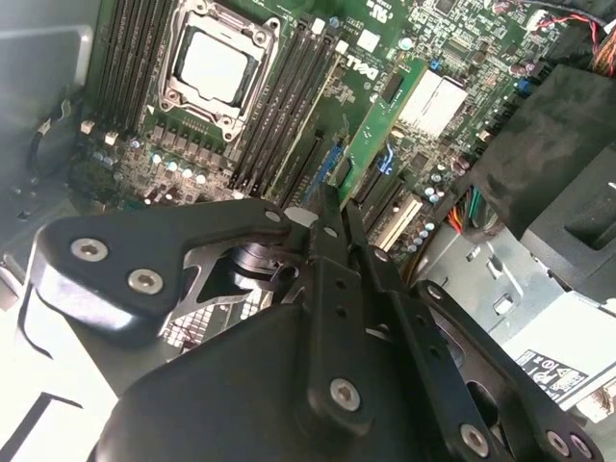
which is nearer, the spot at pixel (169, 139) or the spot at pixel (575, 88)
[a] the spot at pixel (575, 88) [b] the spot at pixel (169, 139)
[a]
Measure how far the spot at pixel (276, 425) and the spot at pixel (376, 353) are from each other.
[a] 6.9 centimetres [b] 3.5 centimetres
[b]
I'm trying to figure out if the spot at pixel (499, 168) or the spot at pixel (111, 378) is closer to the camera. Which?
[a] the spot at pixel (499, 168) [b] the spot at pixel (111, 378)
[b]
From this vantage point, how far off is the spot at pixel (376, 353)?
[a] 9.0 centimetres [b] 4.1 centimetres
[a]
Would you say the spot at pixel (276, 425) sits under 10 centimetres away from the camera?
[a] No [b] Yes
[b]
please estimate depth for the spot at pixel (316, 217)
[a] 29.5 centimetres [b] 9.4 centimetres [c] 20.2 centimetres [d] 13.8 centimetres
[d]
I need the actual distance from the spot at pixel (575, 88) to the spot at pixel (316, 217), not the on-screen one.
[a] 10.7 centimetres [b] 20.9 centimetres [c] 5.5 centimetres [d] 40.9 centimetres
[b]
